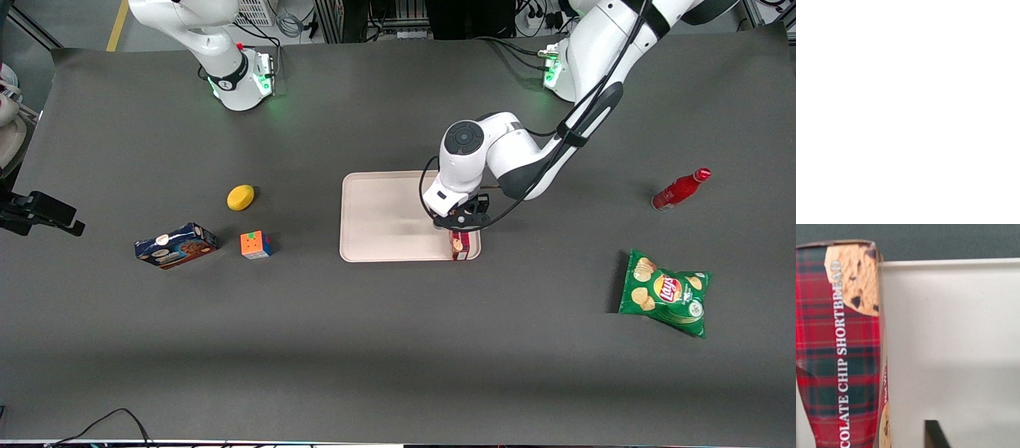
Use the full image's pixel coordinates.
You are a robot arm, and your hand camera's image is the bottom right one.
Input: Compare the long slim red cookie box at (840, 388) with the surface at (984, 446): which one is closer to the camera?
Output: the long slim red cookie box at (840, 388)
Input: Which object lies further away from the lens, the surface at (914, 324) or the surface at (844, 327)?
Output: the surface at (914, 324)
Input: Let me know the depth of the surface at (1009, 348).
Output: 223 mm
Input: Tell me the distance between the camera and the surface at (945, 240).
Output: 215 mm
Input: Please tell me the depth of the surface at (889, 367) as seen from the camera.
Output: 218 mm
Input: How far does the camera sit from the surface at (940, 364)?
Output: 221 mm
